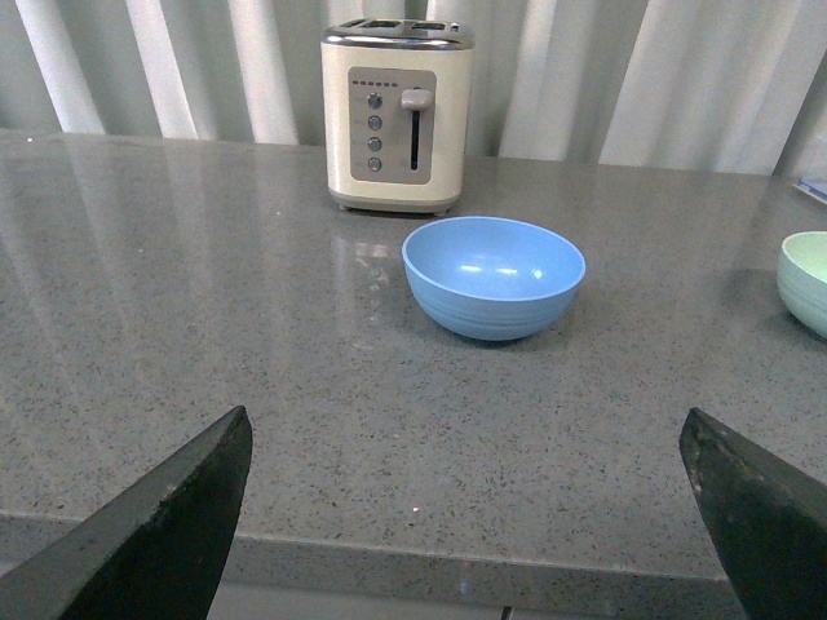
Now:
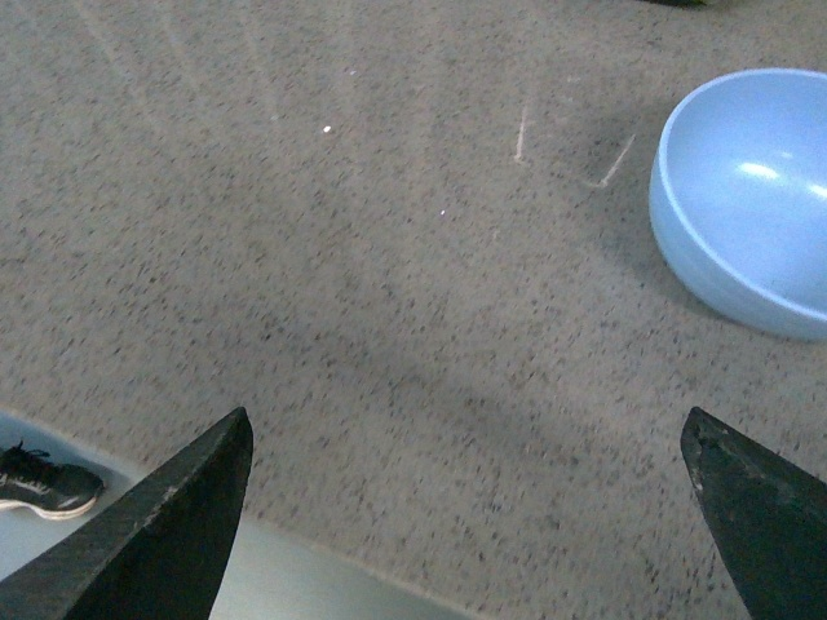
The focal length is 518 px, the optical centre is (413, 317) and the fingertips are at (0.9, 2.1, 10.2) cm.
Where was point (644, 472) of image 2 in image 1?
[444, 432]
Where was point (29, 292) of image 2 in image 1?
out of view
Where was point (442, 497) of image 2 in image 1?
[299, 475]
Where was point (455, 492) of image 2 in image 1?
[309, 470]
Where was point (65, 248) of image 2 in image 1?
out of view
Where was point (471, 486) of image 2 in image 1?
[320, 464]
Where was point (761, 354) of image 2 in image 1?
[507, 361]
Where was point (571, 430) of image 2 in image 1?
[390, 420]
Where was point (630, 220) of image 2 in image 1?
[410, 312]
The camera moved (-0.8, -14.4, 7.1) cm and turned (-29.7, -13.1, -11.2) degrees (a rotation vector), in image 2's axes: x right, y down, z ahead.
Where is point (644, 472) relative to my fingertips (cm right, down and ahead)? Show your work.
In image 1: (444, 432)
Lens distortion: small
Corrected for the turn = (444, 432) rotated by (29.7, 13.1, 11.2) degrees = (573, 173)
Disparity in y = 173 - 472 = -299 px
Pixels from centre = 173 - 317 = -144 px
Depth = (focal length × move down - pixels from centre × move ahead) / disparity = (518 × (-14.4) - (-144) × 7.1) / (-299) = (-7459.2 - (-1022.4)) / (-299) = -6436.8 / (-299) = 21.5 cm
Right of the camera = (x - centre x) × depth / focal length = (644 - 413) × 21.5 / 518 = 9.6 cm
Down from the camera = (y - centre y) × depth / focal length = (472 - 317) × 21.5 / 518 = 6.4 cm
From the fingertips = (right, down, depth) - fingertips = (9.6, 6.4, 21.5) - (0.9, 2.1, 10.2) = (8.7, 4.3, 11.3) cm
Between the fingers? no
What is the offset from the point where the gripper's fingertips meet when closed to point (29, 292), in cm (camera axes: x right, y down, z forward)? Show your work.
In image 1: out of view, so can't triangulate
Estimated depth ≈ 25.7 cm
Right of the camera ≈ -19.3 cm
Down from the camera ≈ -1.3 cm
From the fingertips = (right, down, depth) - fingertips = (-19.3, -1.3, 25.7) - (0.9, 2.1, 10.2) = (-20.2, -3.4, 15.5) cm
Between the fingers? no
